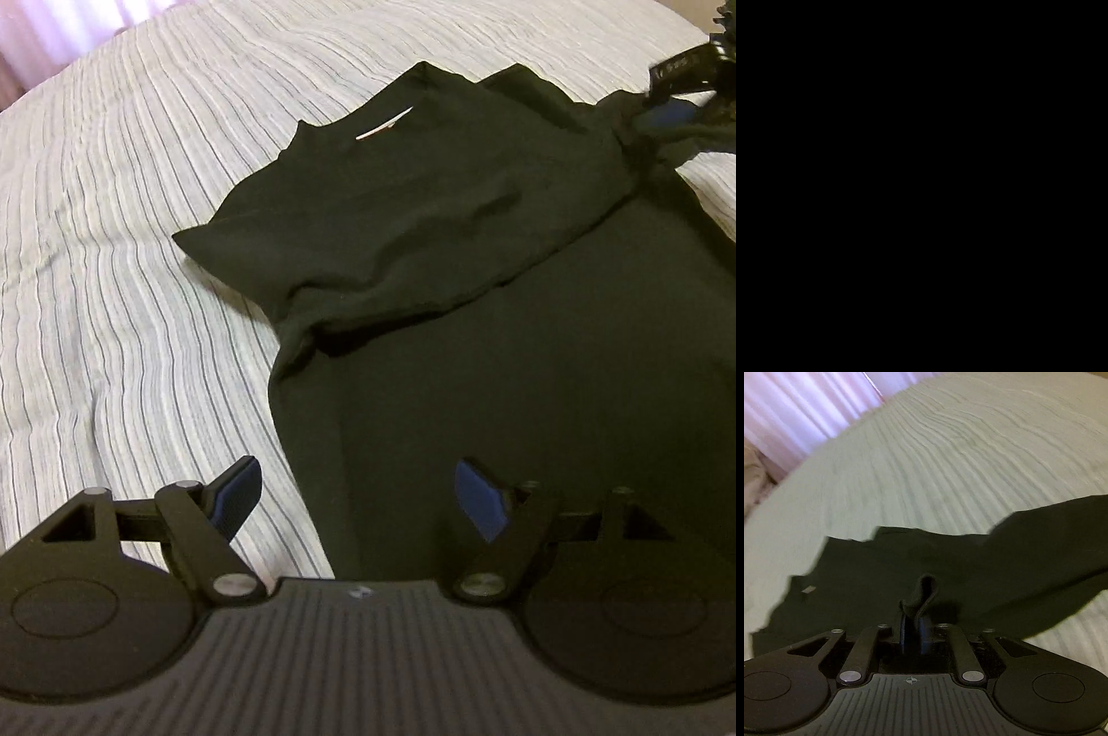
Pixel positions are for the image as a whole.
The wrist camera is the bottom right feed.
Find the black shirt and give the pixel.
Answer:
(926, 590)

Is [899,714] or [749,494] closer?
[899,714]

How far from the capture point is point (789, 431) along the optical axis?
925mm

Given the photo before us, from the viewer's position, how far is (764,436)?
870 millimetres

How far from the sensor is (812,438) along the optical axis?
40.30 inches

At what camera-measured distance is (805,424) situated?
935mm

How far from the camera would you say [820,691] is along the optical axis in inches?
1.74

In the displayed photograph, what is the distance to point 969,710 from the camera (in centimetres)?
4.2

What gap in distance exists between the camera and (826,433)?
103.0 centimetres

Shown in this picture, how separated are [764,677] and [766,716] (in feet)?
0.061

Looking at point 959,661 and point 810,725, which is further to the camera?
point 959,661

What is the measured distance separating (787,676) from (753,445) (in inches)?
60.89

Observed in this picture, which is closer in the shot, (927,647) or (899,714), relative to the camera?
(899,714)

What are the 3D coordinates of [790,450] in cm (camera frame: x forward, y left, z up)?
(102.0, 84.7, 69.4)

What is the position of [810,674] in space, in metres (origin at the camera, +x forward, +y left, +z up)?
(0.051, 0.036, -0.038)

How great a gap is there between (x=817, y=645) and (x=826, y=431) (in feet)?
4.453

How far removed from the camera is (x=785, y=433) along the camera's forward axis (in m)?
0.919
